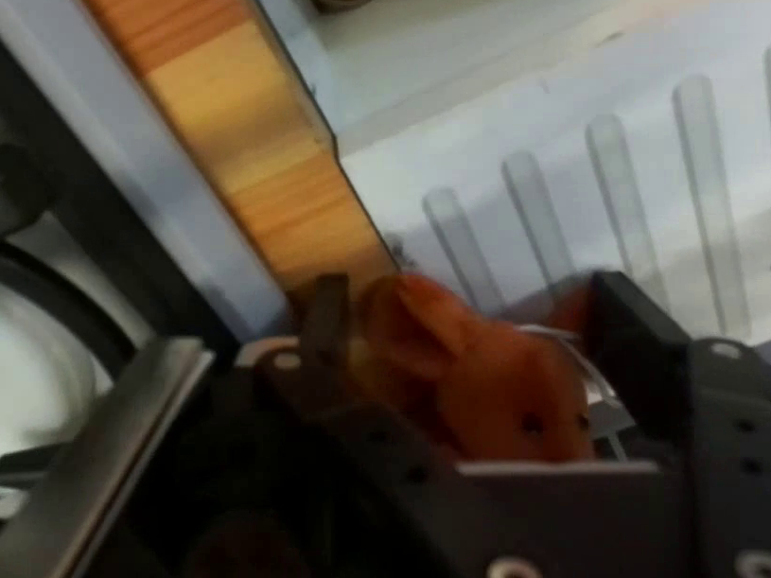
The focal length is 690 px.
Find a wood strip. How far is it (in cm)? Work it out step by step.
Position in the image: (271, 147)
Endpoints: (160, 111), (273, 33)
Size in pixels = √((273 - 160)² + (111 - 33)²) = 137 px
True size ≈ 2.6 cm
Distance from the camera = focal length × true size / size in pixels = 690 × 2.6 / 137 = 13.1 cm
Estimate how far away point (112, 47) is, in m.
0.122
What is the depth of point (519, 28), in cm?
15.1
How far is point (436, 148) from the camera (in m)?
0.144
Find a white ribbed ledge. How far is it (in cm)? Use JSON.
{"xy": [656, 218], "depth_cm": 15.8}
